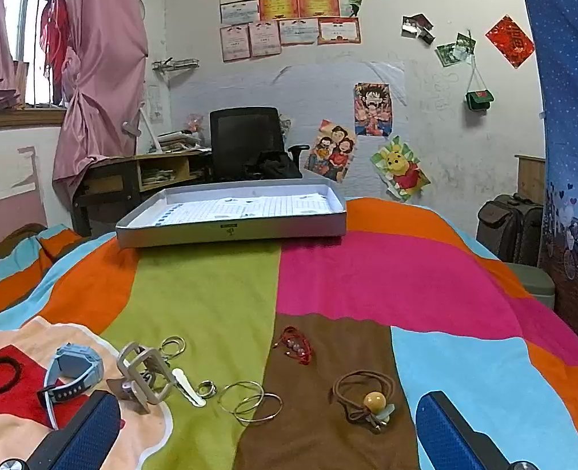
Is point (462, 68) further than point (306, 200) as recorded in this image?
Yes

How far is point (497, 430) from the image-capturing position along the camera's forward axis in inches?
8.27

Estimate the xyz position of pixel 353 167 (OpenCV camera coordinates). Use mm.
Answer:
(420, -448, 2263)

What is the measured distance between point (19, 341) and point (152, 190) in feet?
3.83

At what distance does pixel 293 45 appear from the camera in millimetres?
2121

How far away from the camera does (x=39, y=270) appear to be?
0.82m

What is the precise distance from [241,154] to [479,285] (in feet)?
5.87

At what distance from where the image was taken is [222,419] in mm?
267

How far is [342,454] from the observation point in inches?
8.21

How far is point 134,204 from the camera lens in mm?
1278

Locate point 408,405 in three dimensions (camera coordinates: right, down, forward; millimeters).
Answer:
(102, 137, 253)

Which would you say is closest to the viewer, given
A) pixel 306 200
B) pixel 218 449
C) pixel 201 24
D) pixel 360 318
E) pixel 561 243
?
pixel 218 449

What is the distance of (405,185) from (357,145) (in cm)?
40.7

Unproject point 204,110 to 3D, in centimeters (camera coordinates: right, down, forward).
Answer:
(-56.3, -88.5, 229.2)

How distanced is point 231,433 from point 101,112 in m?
1.73

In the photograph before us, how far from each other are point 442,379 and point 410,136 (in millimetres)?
2130

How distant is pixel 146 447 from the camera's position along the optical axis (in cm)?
21.1

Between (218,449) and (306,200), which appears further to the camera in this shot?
(306,200)

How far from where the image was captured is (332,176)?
2294 mm

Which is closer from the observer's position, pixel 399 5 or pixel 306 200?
pixel 306 200

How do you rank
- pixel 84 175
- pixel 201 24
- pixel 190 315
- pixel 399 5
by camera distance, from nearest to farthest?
pixel 190 315, pixel 84 175, pixel 399 5, pixel 201 24

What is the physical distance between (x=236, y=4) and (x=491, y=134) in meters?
1.94

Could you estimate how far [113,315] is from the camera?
1.356 ft
